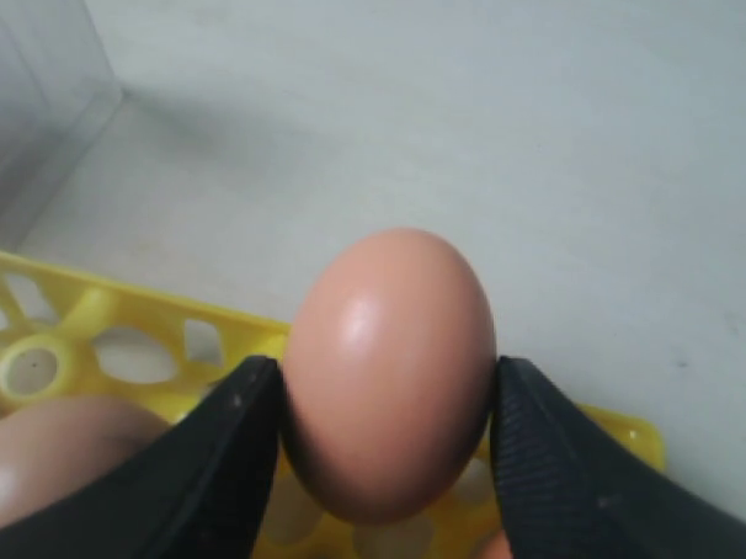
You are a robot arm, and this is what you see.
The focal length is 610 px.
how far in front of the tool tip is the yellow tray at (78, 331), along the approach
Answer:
25 millimetres
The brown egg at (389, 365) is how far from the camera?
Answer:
102 millimetres
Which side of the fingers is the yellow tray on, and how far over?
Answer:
72 millimetres left
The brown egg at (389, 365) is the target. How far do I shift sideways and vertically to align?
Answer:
0 millimetres left and 16 millimetres up
